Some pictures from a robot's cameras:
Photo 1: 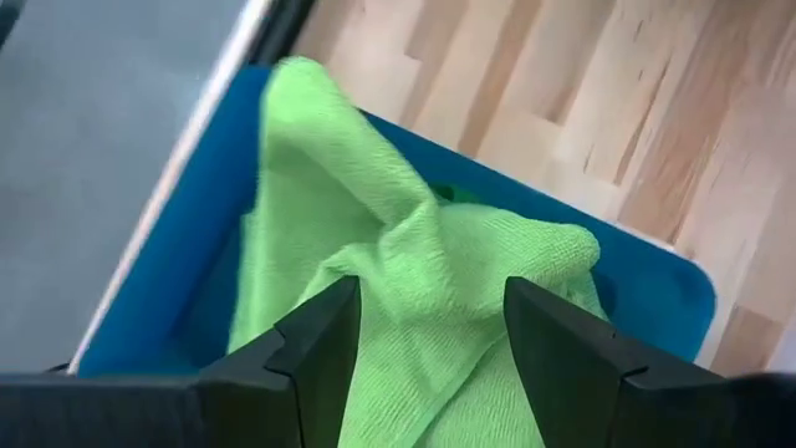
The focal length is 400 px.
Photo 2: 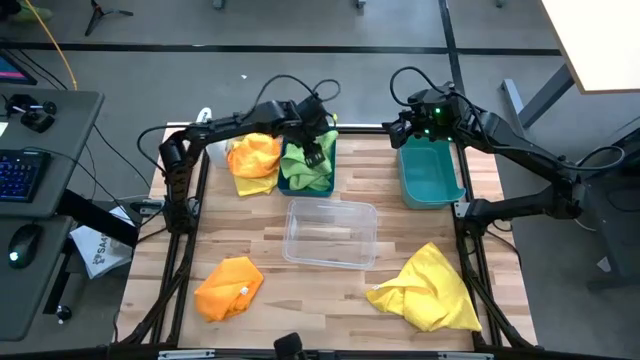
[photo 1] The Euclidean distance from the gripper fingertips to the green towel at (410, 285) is 0.032 m.
